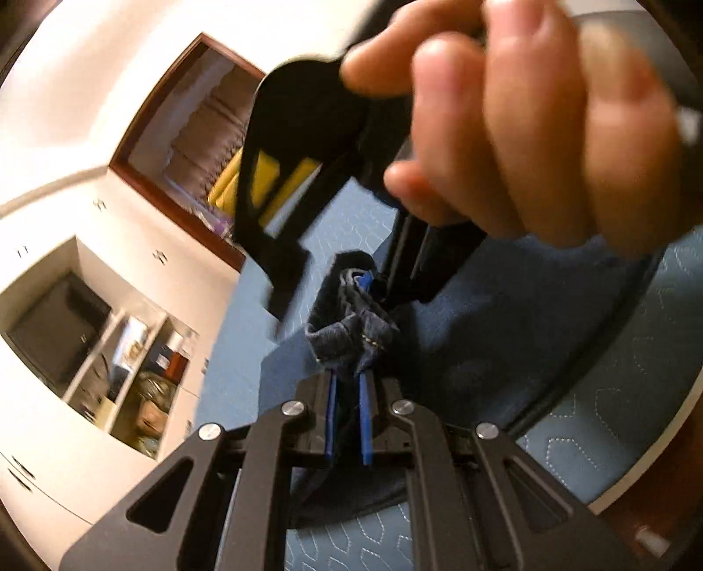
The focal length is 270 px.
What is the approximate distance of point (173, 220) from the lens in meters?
2.352

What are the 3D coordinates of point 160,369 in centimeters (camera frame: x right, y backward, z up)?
(-125.4, -142.2, -51.0)

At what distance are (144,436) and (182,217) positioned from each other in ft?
7.404

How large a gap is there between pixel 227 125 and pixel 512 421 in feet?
15.019

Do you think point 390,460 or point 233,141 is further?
point 233,141

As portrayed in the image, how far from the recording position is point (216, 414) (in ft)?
1.485

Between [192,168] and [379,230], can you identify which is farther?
[192,168]

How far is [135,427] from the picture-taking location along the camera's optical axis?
3.416 feet

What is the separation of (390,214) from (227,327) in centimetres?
63.6

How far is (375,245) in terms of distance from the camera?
0.361 metres

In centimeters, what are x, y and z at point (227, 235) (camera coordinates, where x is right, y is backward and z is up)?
(-144.6, -292.1, 66.6)

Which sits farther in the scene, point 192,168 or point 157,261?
point 192,168

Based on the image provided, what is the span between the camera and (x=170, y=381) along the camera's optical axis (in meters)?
1.419

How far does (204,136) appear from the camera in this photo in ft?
10.814

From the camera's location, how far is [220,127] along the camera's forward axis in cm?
329.4

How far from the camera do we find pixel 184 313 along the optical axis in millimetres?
1880

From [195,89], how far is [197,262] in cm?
294.1

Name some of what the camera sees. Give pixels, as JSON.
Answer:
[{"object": "bed", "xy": [615, 439]}, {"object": "pants", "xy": [352, 334]}]
